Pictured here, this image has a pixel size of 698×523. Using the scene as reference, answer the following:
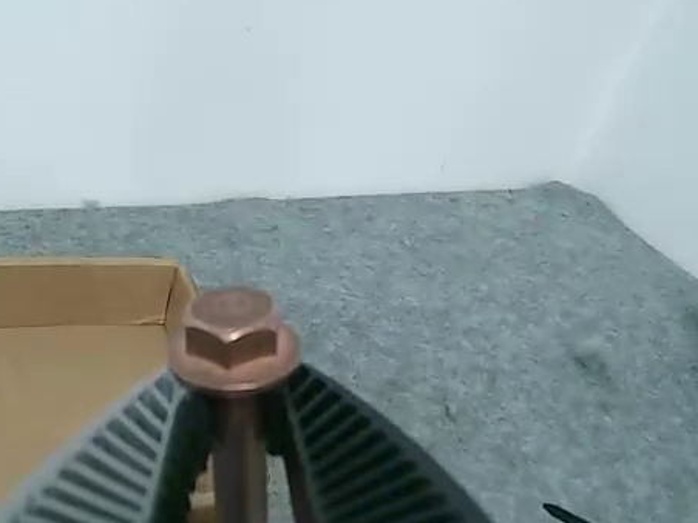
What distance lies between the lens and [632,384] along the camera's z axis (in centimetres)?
48.2

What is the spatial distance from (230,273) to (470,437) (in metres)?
0.181

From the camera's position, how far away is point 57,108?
16.24 inches

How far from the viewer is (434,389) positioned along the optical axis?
421 millimetres

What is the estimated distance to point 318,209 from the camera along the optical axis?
0.548 metres

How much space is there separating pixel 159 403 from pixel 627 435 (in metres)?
0.398

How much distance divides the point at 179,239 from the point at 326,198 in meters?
0.145

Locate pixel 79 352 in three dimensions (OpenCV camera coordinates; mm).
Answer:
(-138, 47, 349)

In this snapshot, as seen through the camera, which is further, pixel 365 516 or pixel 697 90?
pixel 697 90

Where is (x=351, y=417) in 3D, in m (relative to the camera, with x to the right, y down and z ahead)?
(0.000, 0.023, 0.104)

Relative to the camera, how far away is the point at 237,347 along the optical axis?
107 millimetres

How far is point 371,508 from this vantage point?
0.088 m

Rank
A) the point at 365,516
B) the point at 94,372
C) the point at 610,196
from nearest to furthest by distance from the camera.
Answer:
1. the point at 365,516
2. the point at 94,372
3. the point at 610,196

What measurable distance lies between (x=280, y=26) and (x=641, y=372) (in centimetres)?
33.9

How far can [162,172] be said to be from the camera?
1.556 feet

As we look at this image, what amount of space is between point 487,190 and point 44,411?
0.460 m

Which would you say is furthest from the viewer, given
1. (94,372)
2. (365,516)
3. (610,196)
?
(610,196)

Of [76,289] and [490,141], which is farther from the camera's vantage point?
[490,141]

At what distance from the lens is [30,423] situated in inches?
12.10

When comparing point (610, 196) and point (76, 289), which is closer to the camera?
point (76, 289)

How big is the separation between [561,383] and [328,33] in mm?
279

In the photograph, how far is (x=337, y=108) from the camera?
51.9 cm

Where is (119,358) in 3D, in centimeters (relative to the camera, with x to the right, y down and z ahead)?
(-11.9, 5.0, 35.2)
